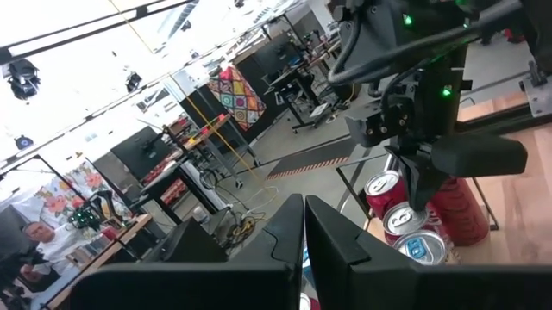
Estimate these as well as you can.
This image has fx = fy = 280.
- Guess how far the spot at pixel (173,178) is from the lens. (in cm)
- 330.0 cm
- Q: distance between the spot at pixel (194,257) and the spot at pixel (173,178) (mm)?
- 1256 mm
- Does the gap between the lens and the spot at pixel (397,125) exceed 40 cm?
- no
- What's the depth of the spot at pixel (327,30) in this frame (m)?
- 5.102 m
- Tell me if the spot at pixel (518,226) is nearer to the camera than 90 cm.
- yes
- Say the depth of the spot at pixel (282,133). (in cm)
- 529.2 cm
